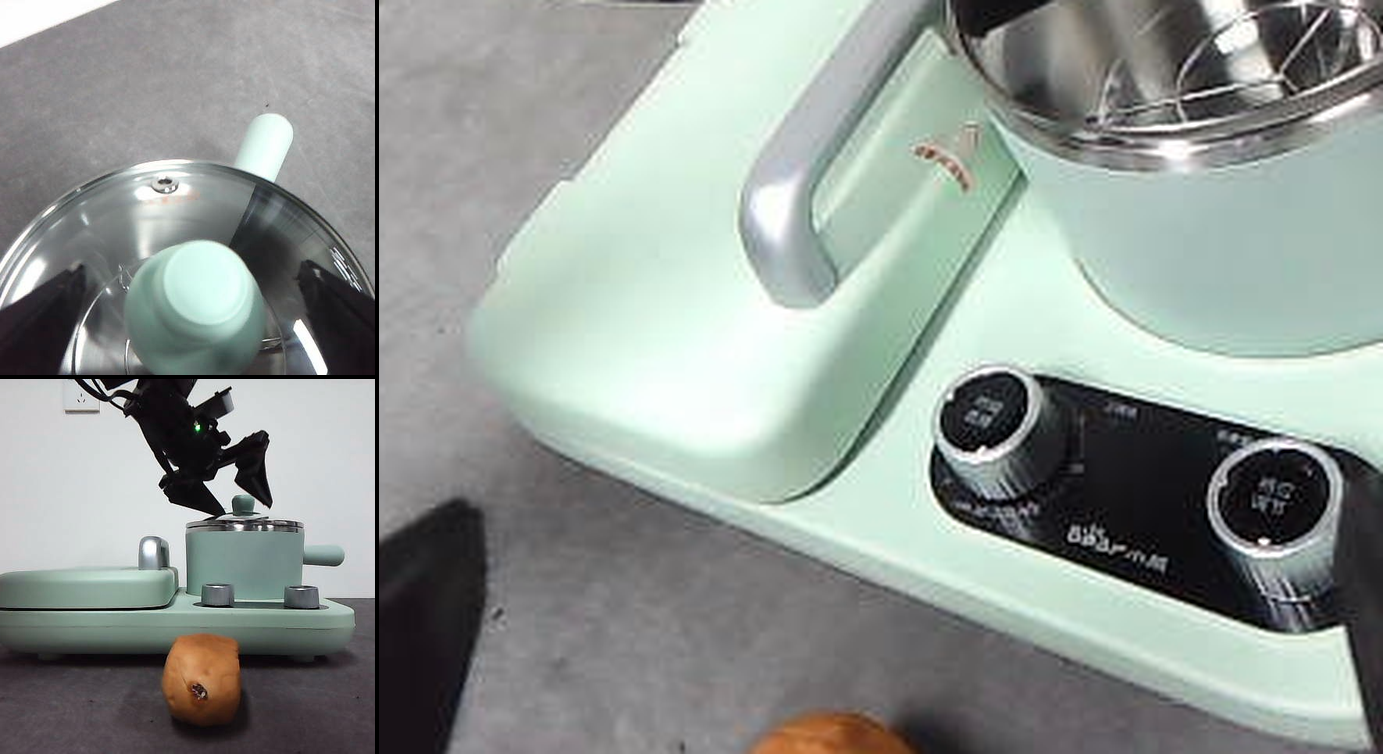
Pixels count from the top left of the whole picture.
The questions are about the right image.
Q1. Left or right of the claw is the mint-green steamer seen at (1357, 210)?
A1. Should be right.

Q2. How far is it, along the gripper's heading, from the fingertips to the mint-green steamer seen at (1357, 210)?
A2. Roughly 8.2 inches ahead of the tips.

